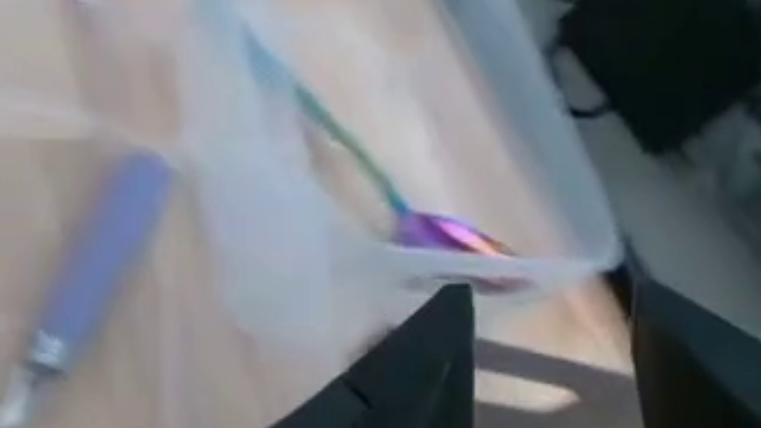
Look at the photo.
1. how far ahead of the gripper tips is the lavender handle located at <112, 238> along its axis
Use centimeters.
About 13.1 centimeters, forward only.
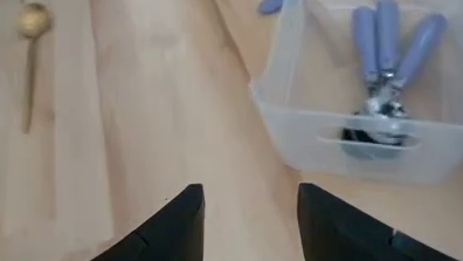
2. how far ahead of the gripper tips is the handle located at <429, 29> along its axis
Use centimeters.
About 22.5 centimeters, forward only.
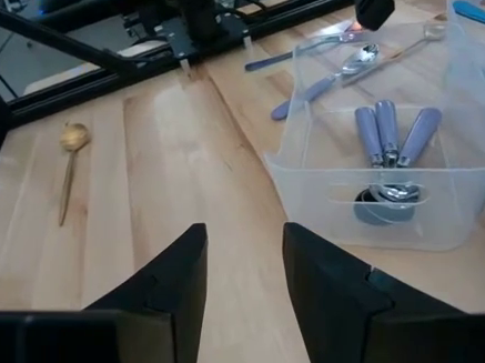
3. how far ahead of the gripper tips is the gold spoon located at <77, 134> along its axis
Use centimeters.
About 36.5 centimeters, forward only.
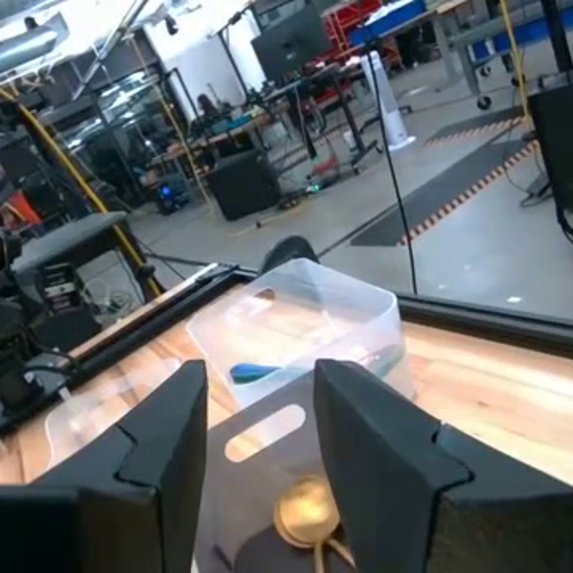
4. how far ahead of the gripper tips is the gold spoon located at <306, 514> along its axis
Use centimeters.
About 15.6 centimeters, forward only.
